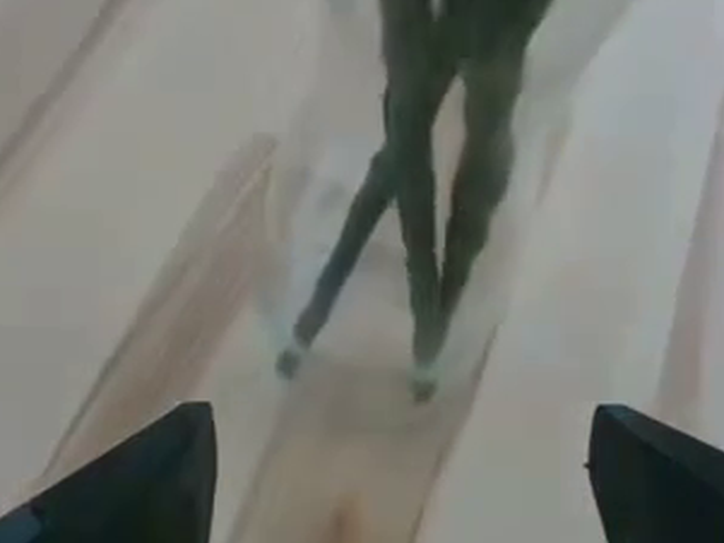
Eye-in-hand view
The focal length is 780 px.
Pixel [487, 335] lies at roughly 0.223 meters from the camera.
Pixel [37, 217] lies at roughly 0.214 meters from the camera.
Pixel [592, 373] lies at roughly 0.223 meters from the camera.
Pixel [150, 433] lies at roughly 0.093 meters from the camera.
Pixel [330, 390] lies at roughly 0.206 meters from the camera.
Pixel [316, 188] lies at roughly 0.236 meters from the camera.
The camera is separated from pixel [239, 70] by 0.252 meters.
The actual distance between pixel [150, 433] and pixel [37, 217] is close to 0.141 meters.
